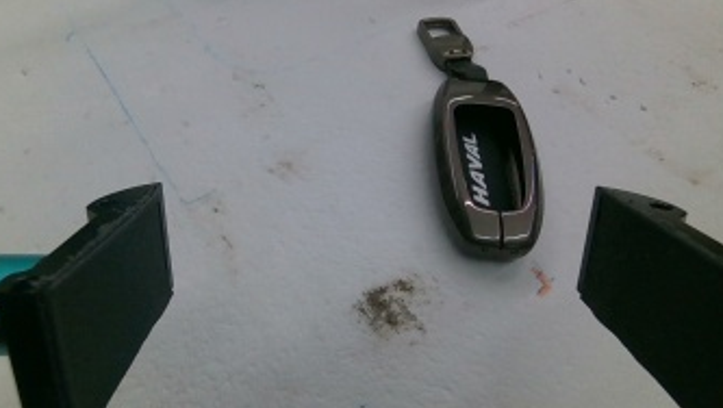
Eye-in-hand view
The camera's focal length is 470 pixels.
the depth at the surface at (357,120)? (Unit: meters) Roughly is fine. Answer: approximately 0.22 m
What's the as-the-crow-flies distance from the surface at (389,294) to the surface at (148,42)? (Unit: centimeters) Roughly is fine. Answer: approximately 19 cm
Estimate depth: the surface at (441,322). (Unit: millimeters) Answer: approximately 161 mm
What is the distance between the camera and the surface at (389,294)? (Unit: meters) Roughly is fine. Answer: approximately 0.17 m
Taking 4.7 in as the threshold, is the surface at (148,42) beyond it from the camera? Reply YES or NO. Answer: YES
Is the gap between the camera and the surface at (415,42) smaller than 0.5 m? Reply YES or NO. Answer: YES
